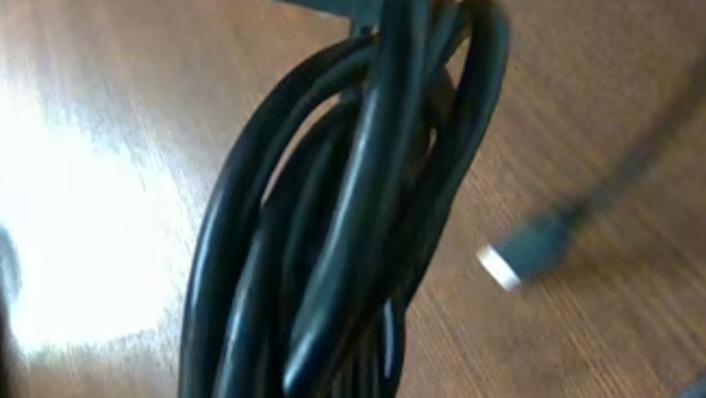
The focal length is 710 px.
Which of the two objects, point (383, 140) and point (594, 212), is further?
point (594, 212)

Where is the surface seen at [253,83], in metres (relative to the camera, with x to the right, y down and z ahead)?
(-0.063, -0.071, 0.439)

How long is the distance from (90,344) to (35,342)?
4.2 cm

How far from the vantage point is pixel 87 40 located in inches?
20.31

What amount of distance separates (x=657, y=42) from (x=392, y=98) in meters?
0.32

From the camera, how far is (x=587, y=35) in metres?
0.38

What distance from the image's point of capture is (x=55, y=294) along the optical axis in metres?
0.41

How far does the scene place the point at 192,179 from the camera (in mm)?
418

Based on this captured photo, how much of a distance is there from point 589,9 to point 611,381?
19.3cm

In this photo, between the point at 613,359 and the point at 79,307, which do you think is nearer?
the point at 613,359

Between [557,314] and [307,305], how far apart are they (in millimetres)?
252

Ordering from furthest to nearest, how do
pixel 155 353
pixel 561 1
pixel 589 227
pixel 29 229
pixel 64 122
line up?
pixel 64 122
pixel 29 229
pixel 561 1
pixel 155 353
pixel 589 227

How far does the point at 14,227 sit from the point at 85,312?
0.333ft

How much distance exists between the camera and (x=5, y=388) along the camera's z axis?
0.39 m

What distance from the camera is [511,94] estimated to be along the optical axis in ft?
1.24

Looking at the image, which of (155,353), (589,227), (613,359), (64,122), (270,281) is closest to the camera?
(270,281)

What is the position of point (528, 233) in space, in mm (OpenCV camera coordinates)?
(79, 16, 340)

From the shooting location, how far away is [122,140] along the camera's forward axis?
0.45 m

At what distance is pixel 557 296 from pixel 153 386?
204 millimetres

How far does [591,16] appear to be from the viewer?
38.6 centimetres

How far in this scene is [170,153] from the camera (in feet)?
1.42

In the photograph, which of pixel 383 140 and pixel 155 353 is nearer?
pixel 383 140

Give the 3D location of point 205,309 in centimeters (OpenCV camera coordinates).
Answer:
(-1.8, 1.4, 8.6)
